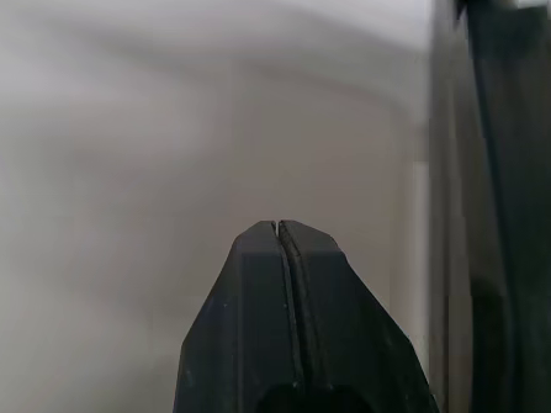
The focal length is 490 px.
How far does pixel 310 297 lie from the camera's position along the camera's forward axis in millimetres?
67

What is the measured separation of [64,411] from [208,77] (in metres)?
0.132

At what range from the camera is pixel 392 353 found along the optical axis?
0.206 feet

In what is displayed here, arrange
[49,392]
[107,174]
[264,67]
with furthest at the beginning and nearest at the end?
[264,67] > [107,174] > [49,392]

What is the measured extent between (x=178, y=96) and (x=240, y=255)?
0.116 m

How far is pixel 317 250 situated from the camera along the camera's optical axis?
2.92 inches

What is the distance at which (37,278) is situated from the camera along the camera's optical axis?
114 millimetres

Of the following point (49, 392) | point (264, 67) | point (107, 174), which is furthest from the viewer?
point (264, 67)

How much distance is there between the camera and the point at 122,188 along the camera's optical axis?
140 millimetres

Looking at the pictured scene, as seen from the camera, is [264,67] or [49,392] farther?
[264,67]

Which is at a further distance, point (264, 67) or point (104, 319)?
point (264, 67)

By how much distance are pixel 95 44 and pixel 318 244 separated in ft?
0.486

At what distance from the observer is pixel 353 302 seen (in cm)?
6.7

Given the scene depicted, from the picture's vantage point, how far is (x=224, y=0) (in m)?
0.236

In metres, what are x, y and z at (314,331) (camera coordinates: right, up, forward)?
(0.005, -0.016, 0.063)

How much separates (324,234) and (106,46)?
0.144m

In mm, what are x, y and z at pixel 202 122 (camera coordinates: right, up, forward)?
(-26, 29, 169)

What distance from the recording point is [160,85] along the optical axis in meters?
0.176

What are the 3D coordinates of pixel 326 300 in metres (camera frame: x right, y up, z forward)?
(0.007, -0.013, 0.067)

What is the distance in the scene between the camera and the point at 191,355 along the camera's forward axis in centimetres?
6.3

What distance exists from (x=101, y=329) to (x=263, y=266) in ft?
0.189

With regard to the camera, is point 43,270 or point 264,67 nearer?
point 43,270
